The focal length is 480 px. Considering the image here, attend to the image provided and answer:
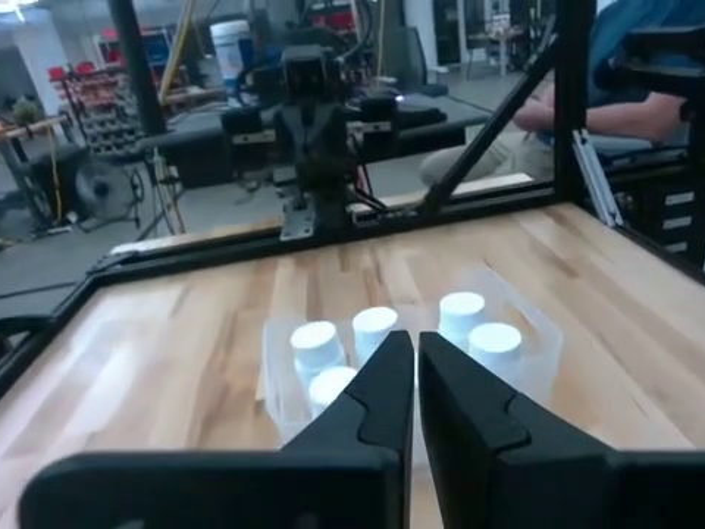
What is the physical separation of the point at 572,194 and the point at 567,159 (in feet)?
0.188

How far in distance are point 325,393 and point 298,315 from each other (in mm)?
259

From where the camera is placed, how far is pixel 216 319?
0.592 metres

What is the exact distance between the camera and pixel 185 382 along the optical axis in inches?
19.02

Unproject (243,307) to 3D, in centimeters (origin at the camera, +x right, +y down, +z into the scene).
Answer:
(-13.8, 5.5, 61.0)

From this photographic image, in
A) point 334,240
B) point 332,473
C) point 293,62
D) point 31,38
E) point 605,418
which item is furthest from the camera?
point 31,38

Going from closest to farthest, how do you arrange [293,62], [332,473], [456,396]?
[332,473] → [456,396] → [293,62]

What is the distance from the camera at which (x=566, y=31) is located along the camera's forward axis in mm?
617

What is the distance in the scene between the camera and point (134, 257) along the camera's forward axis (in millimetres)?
776

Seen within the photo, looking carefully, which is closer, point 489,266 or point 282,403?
point 282,403

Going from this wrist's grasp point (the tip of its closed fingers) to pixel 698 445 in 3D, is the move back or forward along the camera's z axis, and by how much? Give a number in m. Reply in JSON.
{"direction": "forward", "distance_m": 0.207}

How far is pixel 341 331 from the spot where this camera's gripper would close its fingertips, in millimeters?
416

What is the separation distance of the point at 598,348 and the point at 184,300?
1.686 feet

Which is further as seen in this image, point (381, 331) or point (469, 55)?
point (469, 55)

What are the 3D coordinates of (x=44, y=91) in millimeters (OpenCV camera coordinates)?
(-2232, -1252, 3527)

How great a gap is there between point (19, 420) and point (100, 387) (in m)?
0.073

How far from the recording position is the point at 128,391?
48.6 cm

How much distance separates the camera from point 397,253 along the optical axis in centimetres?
68.0

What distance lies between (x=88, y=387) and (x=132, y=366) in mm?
46

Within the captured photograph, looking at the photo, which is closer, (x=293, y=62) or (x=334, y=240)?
(x=293, y=62)

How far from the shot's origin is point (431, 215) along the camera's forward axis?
0.740 m

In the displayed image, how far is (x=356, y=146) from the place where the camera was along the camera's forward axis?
0.534 metres

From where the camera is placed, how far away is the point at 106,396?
0.484 m

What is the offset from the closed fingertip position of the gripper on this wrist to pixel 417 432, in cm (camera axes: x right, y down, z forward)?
(2.8, 8.9, 19.7)

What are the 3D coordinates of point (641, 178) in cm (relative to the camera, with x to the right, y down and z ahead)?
(44.4, -13.2, 71.1)

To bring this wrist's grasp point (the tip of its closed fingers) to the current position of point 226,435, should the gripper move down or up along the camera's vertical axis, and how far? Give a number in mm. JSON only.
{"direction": "down", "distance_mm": 124}

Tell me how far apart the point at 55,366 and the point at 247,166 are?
1.042 feet
